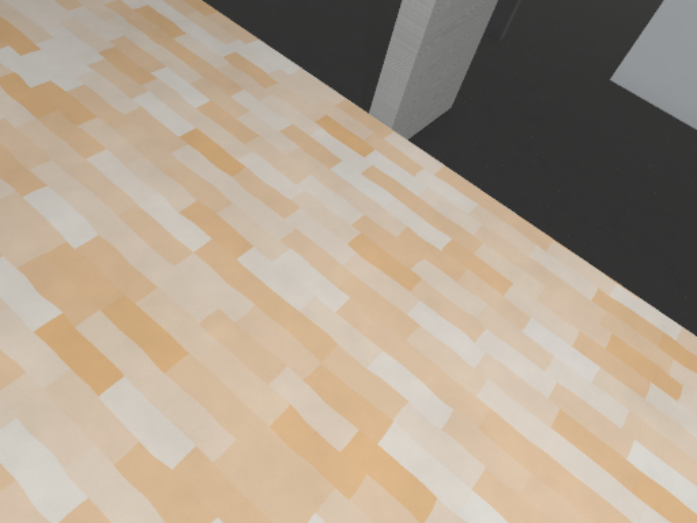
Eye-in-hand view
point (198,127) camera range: 44.6cm
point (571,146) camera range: 182.2cm
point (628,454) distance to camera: 34.7cm
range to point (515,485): 31.8cm
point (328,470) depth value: 30.0cm
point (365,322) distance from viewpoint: 36.5cm
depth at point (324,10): 202.4cm
